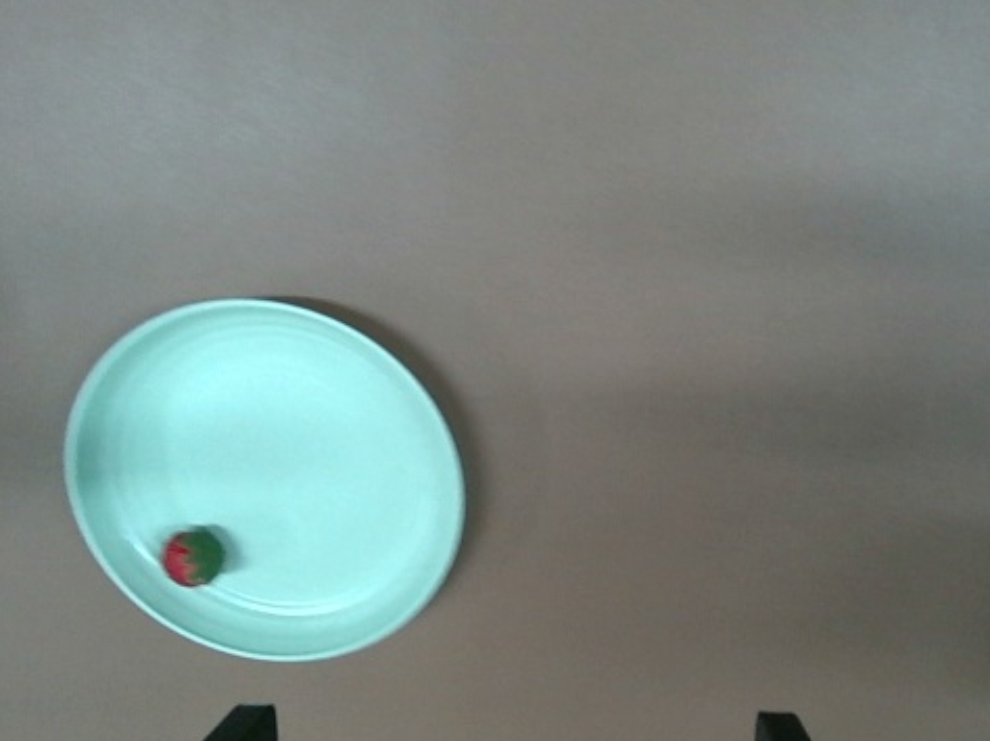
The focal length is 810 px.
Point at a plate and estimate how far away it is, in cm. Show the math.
Location: (253, 420)
Edges: (81, 388), (448, 571)
Size in the image = √((448 − 81)² + (571 − 388)²) = 410 px
Physical size ≈ 20.1 cm
Distance = focal length × physical size / size in the image = 810 × 20.1 / 410 = 39.7 cm
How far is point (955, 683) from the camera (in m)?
0.491
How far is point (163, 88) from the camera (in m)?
0.371
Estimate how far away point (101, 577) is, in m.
0.454
